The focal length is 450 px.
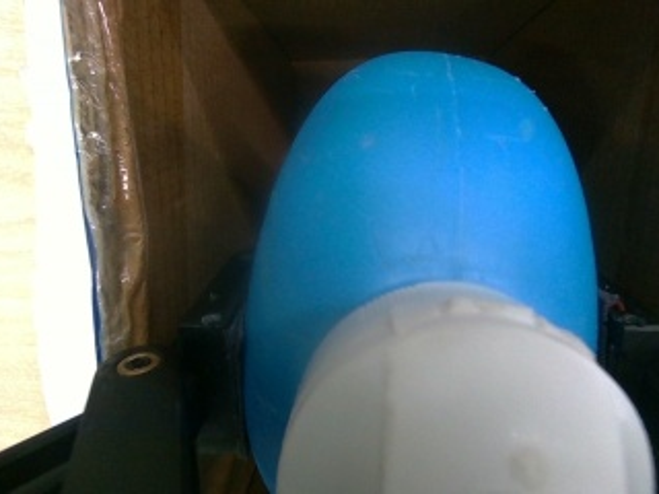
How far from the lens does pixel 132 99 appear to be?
0.070m

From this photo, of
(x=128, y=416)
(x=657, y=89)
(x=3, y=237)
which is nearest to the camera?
(x=128, y=416)

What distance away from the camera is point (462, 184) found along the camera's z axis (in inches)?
2.67

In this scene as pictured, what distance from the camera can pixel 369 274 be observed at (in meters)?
0.066

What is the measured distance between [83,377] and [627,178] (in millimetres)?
283

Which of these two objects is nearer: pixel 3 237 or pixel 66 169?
pixel 66 169

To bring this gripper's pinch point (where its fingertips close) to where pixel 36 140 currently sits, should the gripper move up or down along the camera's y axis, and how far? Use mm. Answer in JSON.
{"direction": "up", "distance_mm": 64}

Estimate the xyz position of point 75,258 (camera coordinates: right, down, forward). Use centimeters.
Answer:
(-13.9, 0.6, 25.2)

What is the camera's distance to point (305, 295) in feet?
0.228

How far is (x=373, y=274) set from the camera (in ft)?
0.216

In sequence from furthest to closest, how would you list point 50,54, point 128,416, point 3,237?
point 3,237, point 50,54, point 128,416

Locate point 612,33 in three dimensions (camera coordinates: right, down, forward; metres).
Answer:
(0.059, -0.044, 0.089)

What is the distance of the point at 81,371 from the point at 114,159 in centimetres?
24.0

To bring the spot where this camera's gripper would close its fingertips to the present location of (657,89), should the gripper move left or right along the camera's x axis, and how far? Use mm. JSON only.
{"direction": "right", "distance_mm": 48}

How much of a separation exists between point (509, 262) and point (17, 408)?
32.1cm

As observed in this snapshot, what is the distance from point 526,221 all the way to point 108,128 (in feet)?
0.209

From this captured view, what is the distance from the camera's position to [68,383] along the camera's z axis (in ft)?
0.872

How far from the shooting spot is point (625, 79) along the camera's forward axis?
0.091 metres

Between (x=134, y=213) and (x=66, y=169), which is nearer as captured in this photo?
(x=134, y=213)

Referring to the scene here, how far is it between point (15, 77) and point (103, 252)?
24.6cm

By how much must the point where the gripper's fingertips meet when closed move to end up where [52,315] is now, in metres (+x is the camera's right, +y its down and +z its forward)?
(-0.172, 0.031, 0.148)

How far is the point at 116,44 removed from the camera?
6.5 cm

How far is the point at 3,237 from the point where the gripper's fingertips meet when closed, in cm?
25.2

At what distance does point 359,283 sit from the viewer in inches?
2.61

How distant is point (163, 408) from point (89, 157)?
0.121 feet

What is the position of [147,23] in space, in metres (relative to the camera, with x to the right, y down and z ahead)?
(-0.029, -0.036, 0.073)

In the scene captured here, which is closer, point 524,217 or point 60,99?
point 524,217
